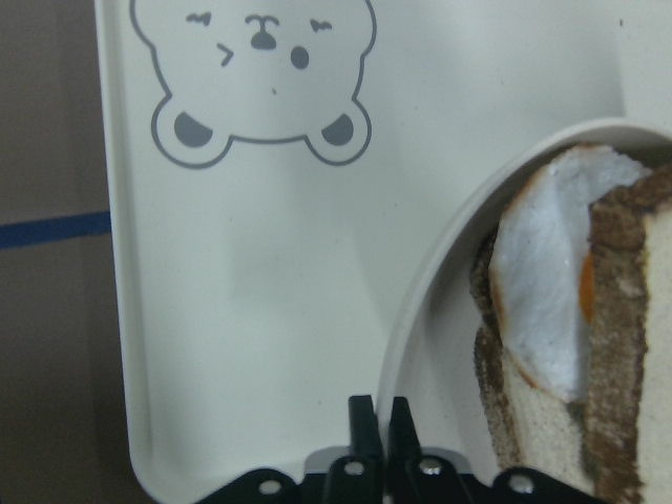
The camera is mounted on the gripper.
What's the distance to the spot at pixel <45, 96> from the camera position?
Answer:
Roughly 8.2in from the viewpoint.
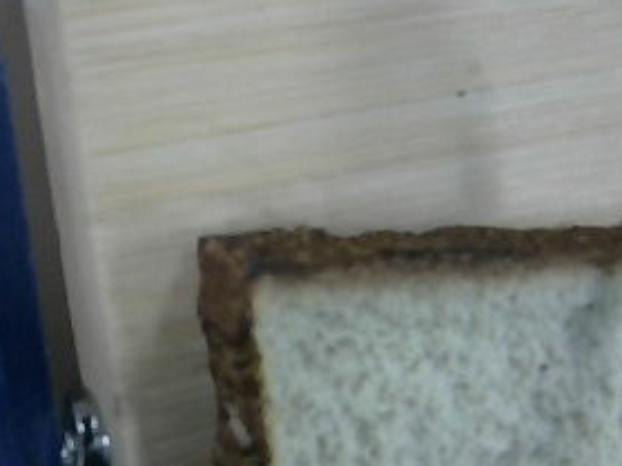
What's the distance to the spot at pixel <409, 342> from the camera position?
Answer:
Roughly 6.0in from the viewpoint.
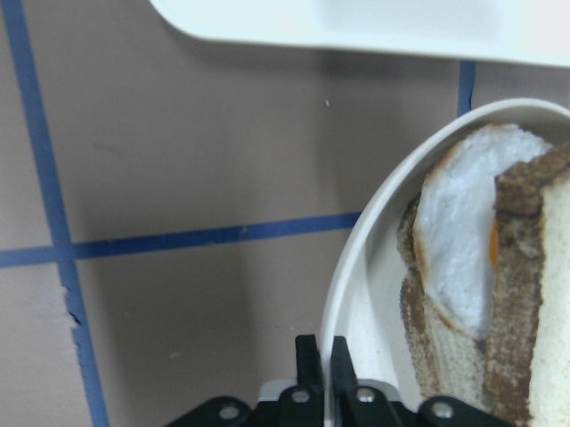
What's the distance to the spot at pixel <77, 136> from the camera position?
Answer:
Roughly 8.5in from the viewpoint.
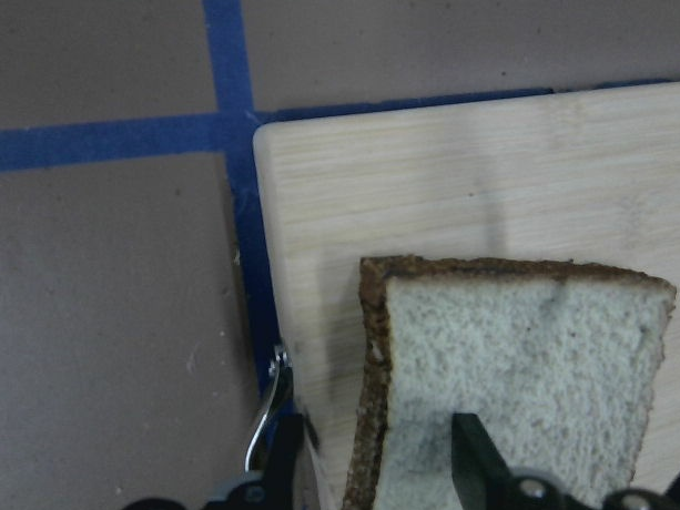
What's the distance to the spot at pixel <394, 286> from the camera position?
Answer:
Roughly 5.4in from the viewpoint.
